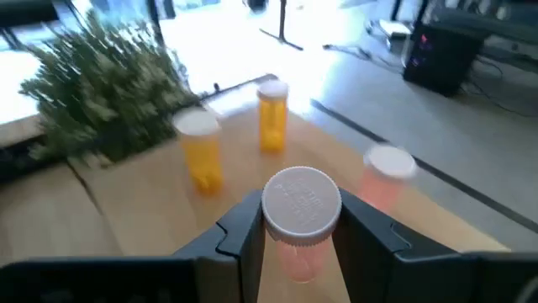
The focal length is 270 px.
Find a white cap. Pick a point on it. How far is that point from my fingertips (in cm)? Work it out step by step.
Where the fingertips would meet: at (300, 198), depth ≈ 10.9 cm
White cap: at (301, 199), depth ≈ 8.9 cm
Forward = object depth - fingertip depth = 8.9 - 10.9 = -2.0 cm
Right of the fingertips ≈ -0.2 cm
Down from the fingertips ≈ -0.3 cm
Straight-line distance = √(forward² + right² + down²) = √((-2.0)² + (-0.2)² + (-0.3)²) = 2.0 cm
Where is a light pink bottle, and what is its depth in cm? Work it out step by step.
Pixel: (391, 165)
Edges: (364, 162), (402, 188)
Size in pixels = √((402 - 364)² + (188 - 162)²) = 46 px
True size ≈ 2.5 cm
Depth = focal length × true size / size in pixels = 270 × 2.5 / 46 = 14.7 cm
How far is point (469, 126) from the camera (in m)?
1.97
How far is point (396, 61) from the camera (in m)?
2.74
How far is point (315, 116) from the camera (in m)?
1.99
